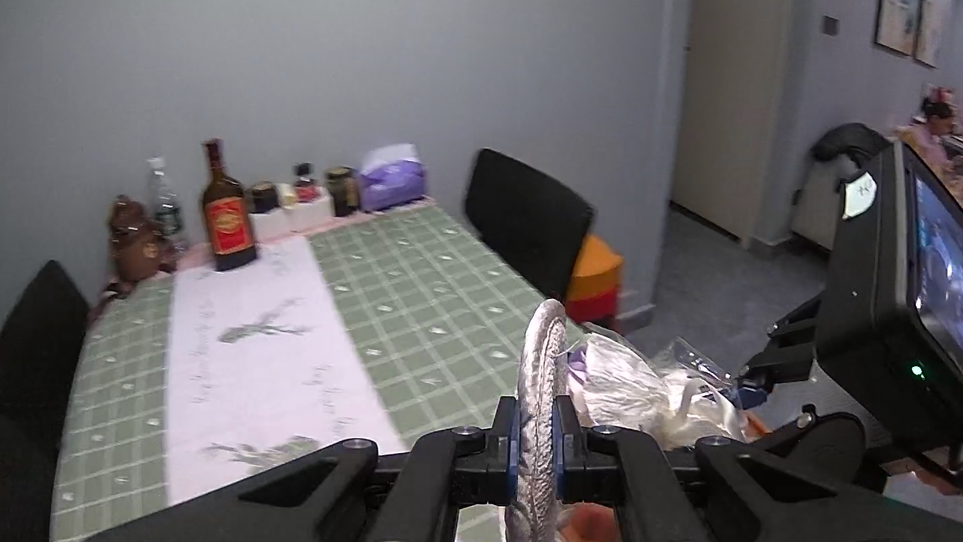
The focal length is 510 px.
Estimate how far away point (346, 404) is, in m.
0.577
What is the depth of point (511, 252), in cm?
93.9
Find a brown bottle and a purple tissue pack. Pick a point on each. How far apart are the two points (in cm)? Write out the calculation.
Brown bottle: at (229, 232), depth ≈ 80.6 cm
Purple tissue pack: at (390, 174), depth ≈ 105.1 cm
Difference across the image ≈ 28.9 cm
Depth difference = 105.1 - 80.6 = 24.5 cm
Total distance = sqrt(difference across the image^2 + depth difference^2) = sqrt(28.9^2 + 24.5^2) = 37.9 cm
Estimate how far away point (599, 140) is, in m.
1.439
